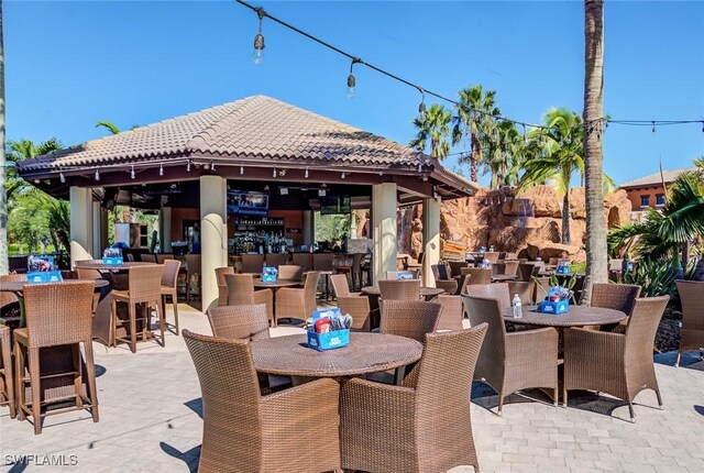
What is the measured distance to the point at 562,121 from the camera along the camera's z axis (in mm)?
18391

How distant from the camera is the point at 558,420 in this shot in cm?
374

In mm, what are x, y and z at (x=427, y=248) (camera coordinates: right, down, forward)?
(1895, 290, 12055)

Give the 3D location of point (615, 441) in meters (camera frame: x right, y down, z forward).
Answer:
(1.84, 1.43, 3.34)

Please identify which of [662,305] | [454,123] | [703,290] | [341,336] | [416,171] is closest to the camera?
[341,336]

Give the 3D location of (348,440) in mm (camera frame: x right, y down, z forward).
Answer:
(-21, 1097, 2578)

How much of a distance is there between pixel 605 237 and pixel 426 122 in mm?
21052

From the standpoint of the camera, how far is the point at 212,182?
338 inches

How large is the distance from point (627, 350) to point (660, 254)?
18.8ft

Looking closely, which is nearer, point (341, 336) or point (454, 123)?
point (341, 336)

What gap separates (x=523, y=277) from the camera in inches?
351

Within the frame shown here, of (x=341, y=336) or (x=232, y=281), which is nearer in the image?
(x=341, y=336)

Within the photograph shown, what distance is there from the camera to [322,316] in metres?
3.06

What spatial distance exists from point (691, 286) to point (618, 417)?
210cm

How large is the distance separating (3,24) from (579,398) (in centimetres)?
804

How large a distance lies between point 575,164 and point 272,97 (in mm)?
10820

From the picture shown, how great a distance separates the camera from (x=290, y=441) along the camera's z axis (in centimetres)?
238

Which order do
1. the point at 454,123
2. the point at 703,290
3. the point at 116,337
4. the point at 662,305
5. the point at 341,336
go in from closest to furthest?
the point at 341,336 → the point at 662,305 → the point at 703,290 → the point at 116,337 → the point at 454,123

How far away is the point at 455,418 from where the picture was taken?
8.38ft

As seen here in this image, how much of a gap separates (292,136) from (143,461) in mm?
8069

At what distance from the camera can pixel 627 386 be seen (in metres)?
3.72

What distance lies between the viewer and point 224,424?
2.37 metres

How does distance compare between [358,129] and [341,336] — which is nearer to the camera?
[341,336]
